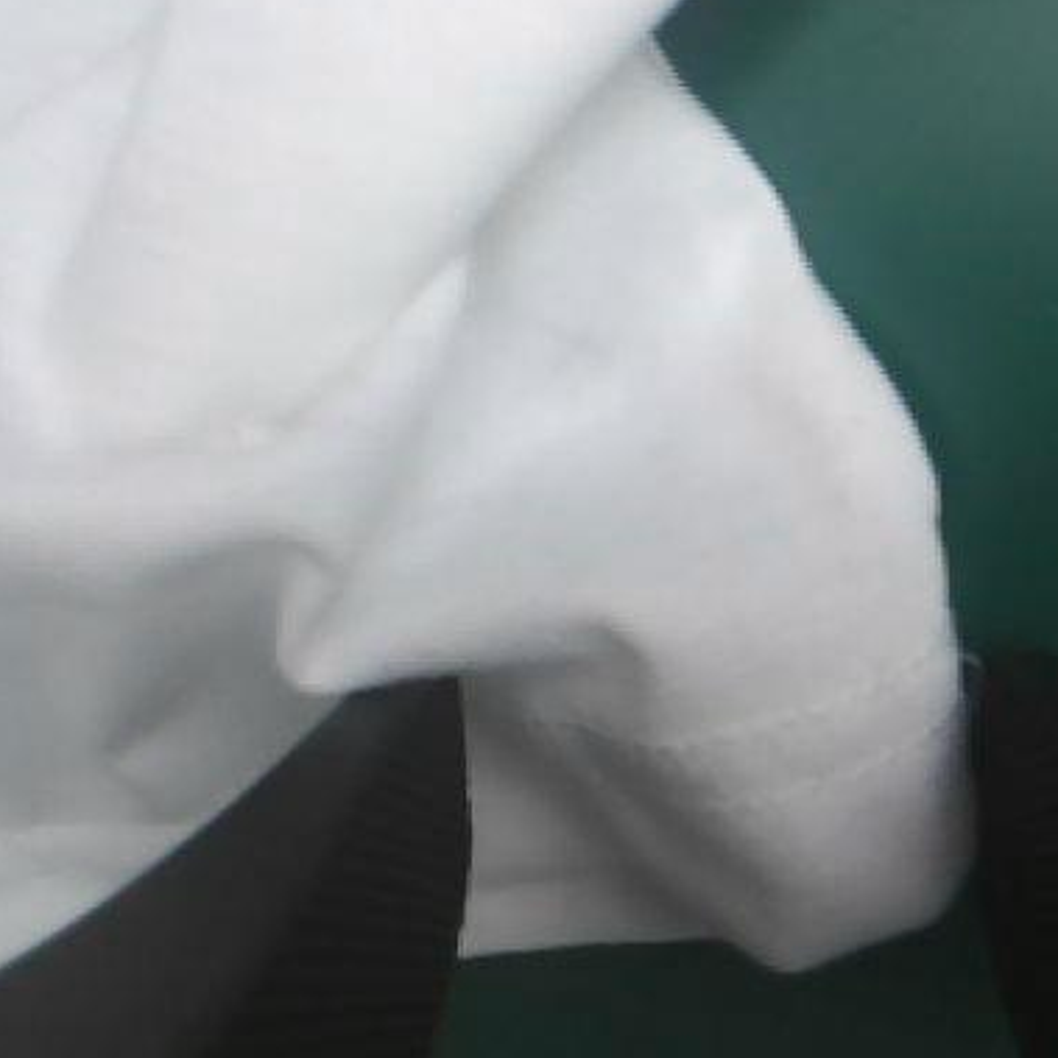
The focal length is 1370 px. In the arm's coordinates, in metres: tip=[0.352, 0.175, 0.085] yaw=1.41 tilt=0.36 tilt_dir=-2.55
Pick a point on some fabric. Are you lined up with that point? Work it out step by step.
Fabric: at (314, 322)
Spot straight below the gripper: (715, 750)
Gap right in the picture ≈ -0.034 m
Gap up in the picture ≈ 0.037 m
Picture right, in the arm's axes = (cos(yaw), sin(yaw)) = (cos(1.41), sin(1.41)) = (0.160, 0.987)
Picture up, in the arm's axes = (-sin(yaw), cos(yaw)) = (-0.987, 0.160)
Move = gap right · picture right + gap up · picture up = -0.034 · (0.160, 0.987) + 0.037 · (-0.987, 0.160) = (-0.042, -0.028) m
New position = tip + move = (0.352, 0.175) + (-0.042, -0.028) = (0.310, 0.147) m
Distance to move = √((-0.042)² + (-0.028)²) = 0.050 m
Lined up (within 0.02 m)? 0.050 ≥ 0.02, so no
